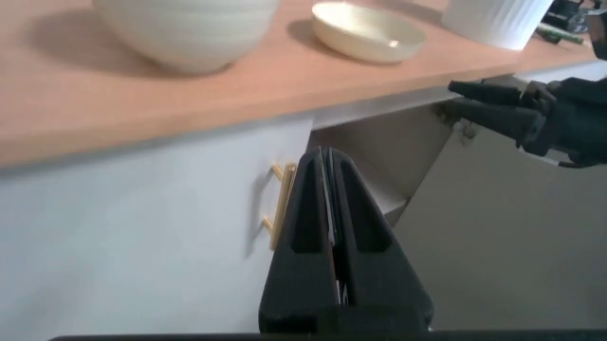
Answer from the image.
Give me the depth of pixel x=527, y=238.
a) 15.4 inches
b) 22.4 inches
b) 22.4 inches
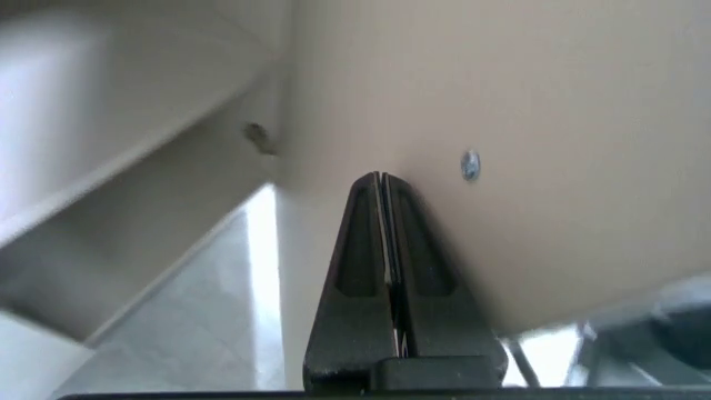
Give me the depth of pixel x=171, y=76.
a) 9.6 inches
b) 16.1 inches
b) 16.1 inches
